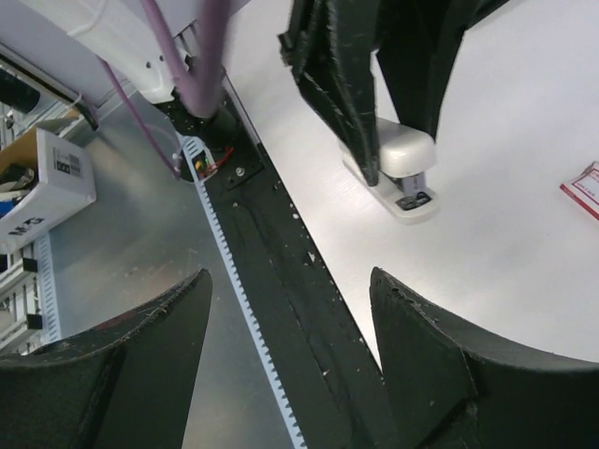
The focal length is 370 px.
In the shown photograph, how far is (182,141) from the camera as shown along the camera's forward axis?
64.4 cm

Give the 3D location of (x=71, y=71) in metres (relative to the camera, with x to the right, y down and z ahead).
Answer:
(-0.448, -0.307, 0.712)

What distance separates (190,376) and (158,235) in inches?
20.55

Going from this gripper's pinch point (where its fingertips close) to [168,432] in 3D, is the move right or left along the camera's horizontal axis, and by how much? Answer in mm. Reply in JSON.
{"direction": "left", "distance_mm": 32}

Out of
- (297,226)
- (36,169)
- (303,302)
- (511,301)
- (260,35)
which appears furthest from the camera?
(36,169)

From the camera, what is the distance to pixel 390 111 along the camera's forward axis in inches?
19.28

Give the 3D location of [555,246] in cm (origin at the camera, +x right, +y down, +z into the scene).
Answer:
(26.0, 1.9, 36.9)

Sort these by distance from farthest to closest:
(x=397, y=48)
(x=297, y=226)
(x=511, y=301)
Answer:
1. (x=297, y=226)
2. (x=511, y=301)
3. (x=397, y=48)

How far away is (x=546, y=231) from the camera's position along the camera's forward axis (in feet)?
1.234

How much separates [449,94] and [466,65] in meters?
0.044

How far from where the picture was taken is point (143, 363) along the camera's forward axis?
3.17 inches

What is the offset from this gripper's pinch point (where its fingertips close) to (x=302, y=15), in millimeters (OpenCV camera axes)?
(5, -124, 29)

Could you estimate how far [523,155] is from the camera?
40.6 centimetres

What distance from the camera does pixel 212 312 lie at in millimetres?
514

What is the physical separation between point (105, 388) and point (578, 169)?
463 mm

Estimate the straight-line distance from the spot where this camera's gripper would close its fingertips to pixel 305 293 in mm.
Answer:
323

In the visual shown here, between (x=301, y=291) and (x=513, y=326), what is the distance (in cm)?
23.6

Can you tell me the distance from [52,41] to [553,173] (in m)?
0.827

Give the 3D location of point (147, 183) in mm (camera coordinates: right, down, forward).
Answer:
(-271, -78, 650)

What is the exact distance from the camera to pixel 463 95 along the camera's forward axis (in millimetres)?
455

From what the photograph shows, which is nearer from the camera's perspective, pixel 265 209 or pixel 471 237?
pixel 471 237

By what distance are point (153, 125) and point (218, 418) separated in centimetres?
52.1

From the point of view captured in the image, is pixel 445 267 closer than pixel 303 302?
Yes

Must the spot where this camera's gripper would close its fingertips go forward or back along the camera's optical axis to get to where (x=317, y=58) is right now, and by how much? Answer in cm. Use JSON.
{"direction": "forward", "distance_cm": 4.3}

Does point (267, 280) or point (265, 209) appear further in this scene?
point (265, 209)

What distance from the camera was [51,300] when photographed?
66.4 cm

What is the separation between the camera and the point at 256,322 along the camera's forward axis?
48.2 centimetres
